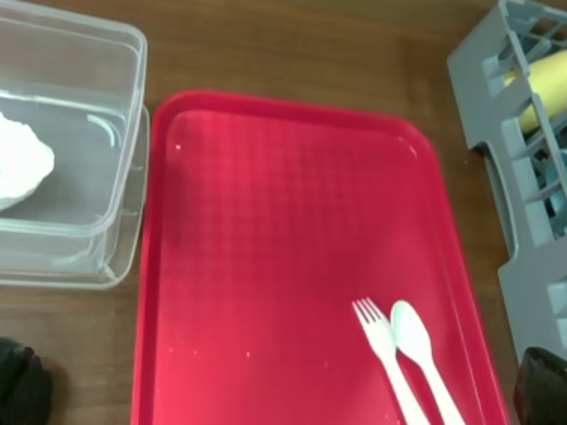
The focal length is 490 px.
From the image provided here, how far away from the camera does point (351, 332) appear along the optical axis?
0.415m

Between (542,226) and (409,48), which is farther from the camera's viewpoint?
(409,48)

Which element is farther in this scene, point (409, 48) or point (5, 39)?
point (409, 48)

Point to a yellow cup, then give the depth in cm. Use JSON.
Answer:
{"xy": [549, 80], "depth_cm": 51.3}

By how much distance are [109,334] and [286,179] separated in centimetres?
21.2

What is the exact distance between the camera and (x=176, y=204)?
428 millimetres

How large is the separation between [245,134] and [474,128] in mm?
276

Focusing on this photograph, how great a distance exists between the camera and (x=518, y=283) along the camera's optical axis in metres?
0.467

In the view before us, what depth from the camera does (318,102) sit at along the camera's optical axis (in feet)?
1.779

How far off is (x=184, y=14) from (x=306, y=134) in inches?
8.10

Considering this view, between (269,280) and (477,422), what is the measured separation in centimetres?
20.9

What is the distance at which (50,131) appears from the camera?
0.430 meters

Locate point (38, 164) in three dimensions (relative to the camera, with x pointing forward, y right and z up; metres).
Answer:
(0.366, -0.186, 0.037)

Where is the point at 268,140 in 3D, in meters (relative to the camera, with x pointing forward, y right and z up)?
(0.491, -0.015, 0.073)

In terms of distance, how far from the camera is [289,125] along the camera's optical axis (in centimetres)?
50.9

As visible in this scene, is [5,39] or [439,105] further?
[439,105]

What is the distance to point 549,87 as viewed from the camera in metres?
0.514

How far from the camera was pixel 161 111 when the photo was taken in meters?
0.460
